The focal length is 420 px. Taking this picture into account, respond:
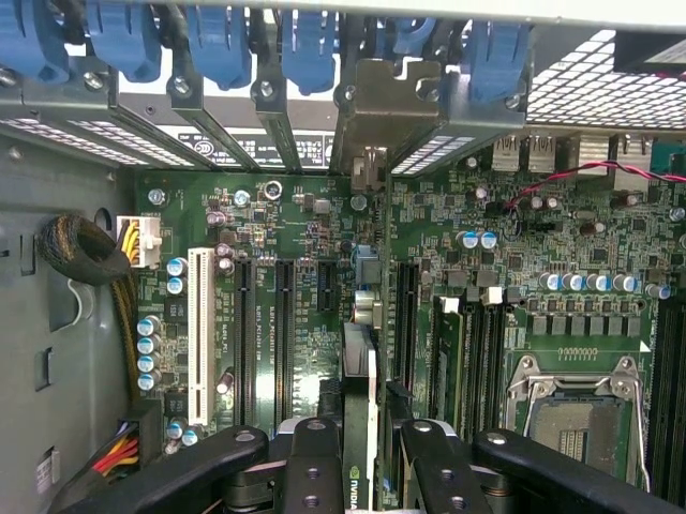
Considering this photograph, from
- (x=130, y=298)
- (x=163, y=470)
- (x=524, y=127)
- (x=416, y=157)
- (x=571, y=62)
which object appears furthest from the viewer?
(x=130, y=298)

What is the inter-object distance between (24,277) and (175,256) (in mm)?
73

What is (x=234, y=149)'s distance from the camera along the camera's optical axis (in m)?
0.158

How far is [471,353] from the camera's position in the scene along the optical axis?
21.9 cm

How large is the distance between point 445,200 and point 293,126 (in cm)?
11.5

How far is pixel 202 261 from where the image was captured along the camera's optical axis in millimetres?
200

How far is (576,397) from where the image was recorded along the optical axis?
225mm

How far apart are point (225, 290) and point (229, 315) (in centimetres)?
1.3

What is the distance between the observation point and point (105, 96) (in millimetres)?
100

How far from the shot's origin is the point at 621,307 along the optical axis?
22.3cm

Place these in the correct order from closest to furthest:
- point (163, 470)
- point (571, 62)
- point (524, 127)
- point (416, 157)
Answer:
point (163, 470)
point (571, 62)
point (416, 157)
point (524, 127)

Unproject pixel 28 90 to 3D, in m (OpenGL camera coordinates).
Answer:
(-0.074, 0.041, -0.099)

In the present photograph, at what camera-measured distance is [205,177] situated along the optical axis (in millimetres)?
208

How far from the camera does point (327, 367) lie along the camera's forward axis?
218mm

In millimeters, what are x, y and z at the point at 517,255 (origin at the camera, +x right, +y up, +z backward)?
(91, 3, -219)

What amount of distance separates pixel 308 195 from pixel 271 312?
2.43 inches

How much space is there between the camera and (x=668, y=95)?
13.7 cm

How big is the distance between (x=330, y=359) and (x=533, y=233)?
0.124 m

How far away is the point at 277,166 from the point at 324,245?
0.045m

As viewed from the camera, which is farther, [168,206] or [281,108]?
[168,206]

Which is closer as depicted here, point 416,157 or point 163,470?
point 163,470

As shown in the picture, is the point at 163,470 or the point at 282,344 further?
the point at 282,344

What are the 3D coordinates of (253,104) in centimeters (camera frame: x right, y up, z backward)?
(-2.2, 3.9, -10.5)
